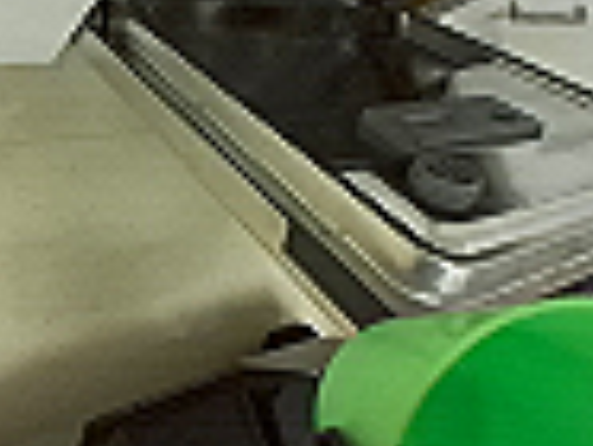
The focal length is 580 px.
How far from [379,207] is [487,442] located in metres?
0.24

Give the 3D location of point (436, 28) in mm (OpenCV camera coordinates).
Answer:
(227, -319, 961)

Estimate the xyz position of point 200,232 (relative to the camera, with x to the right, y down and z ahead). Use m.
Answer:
(-0.175, 0.017, 1.041)

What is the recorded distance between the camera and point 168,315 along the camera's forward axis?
0.98 meters

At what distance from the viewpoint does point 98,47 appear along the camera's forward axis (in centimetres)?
69.5

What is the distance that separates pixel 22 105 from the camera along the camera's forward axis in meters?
0.89

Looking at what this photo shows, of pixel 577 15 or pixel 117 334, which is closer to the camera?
pixel 117 334

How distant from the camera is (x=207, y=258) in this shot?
103.9cm

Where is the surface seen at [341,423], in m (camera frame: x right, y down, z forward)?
(0.011, 0.050, 0.148)

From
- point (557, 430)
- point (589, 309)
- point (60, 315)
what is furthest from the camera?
point (60, 315)

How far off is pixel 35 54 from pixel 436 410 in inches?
30.91

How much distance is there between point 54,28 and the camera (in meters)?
0.71

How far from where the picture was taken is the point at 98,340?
2.960ft

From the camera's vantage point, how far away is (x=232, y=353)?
1.04 m

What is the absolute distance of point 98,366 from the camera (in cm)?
89.6

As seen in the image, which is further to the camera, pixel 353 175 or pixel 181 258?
pixel 181 258

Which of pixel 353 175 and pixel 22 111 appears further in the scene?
pixel 22 111

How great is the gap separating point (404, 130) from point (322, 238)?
0.17m

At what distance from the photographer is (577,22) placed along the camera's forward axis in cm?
119.2

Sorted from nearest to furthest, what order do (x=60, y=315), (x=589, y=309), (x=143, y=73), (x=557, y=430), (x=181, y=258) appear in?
(x=589, y=309), (x=557, y=430), (x=143, y=73), (x=60, y=315), (x=181, y=258)

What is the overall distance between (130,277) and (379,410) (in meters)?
0.86

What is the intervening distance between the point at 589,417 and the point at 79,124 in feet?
3.00

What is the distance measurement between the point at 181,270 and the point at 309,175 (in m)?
0.60
